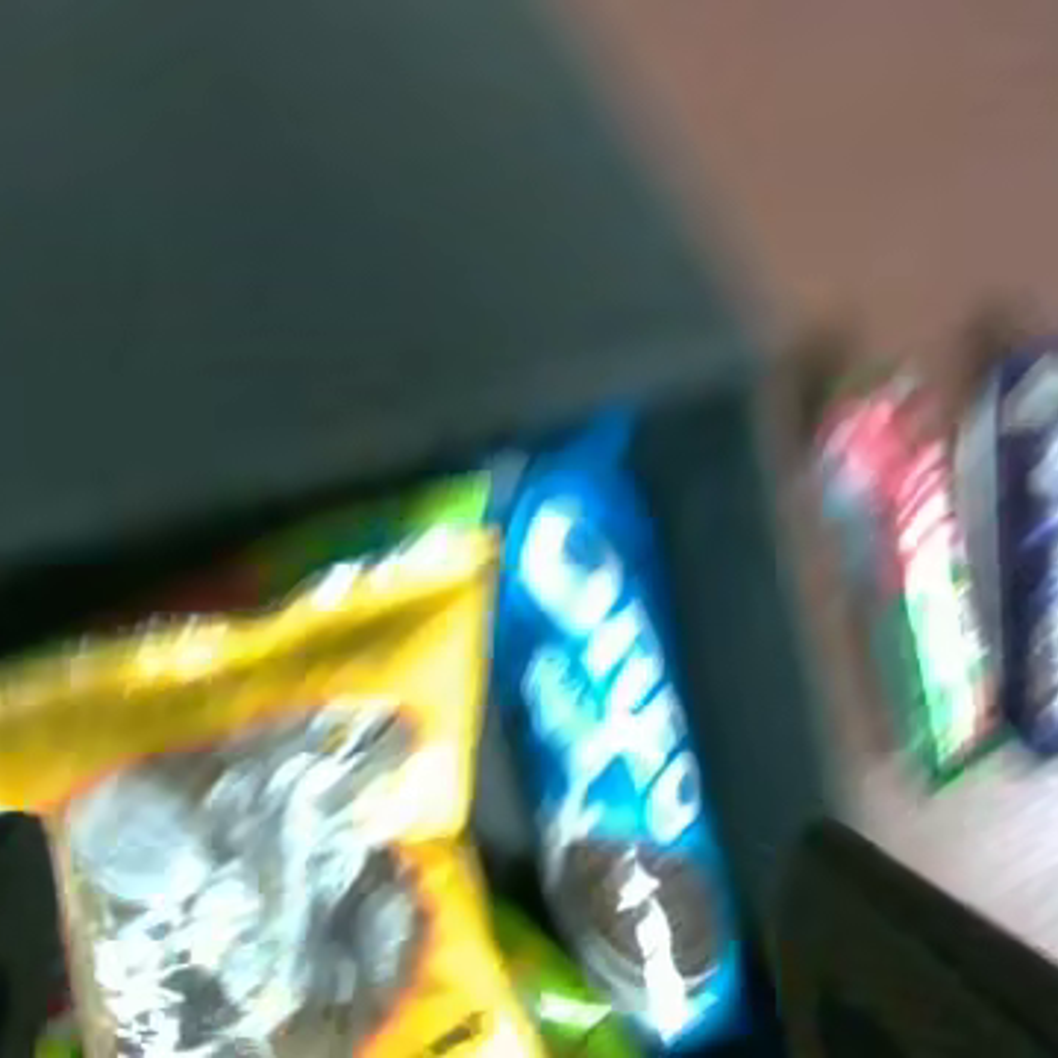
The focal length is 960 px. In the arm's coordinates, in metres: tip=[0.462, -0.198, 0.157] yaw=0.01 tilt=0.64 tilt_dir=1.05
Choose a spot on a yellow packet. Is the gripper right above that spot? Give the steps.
Yellow packet: pixel (254, 853)
Spot straight below the gripper: (230, 741)
Error right in the image ~ 0.007 m
Error up in the image ~ -0.023 m
Image right, in the arm's axes = (cos(yaw), sin(yaw)) = (cos(0.01), sin(0.01)) = (1.000, 0.010)
Image up, in the arm's axes = (-sin(yaw), cos(yaw)) = (-0.010, 1.000)
Move = error right * image right + error up * image up = 0.007 * (1.000, 0.010) + (-0.023) * (-0.010, 1.000) = (0.007, -0.023) m
New position = tip + move = (0.462, -0.198) + (0.007, -0.023) = (0.469, -0.221) m
Distance to move = sqrt(0.007**2 + (-0.023)**2) = 0.024 m
Lined up (within 0.02 m)? 0.024 >= 0.02, so no
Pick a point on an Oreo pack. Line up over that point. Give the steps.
Oreo pack: pixel (618, 733)
Spot straight below the gripper: (230, 741)
Error right in the image ~ 0.102 m
Error up in the image ~ -0.005 m
Image right, in the arm's axes = (cos(yaw), sin(yaw)) = (cos(0.01), sin(0.01)) = (1.000, 0.010)
Image up, in the arm's axes = (-sin(yaw), cos(yaw)) = (-0.010, 1.000)
Move = error right * image right + error up * image up = 0.102 * (1.000, 0.010) + (-0.005) * (-0.010, 1.000) = (0.102, -0.004) m
New position = tip + move = (0.462, -0.198) + (0.102, -0.004) = (0.564, -0.202) m
Distance to move = sqrt(0.102**2 + (-0.004)**2) = 0.102 m
Lined up before moving (within 0.02 m)? 0.102 >= 0.02, so no
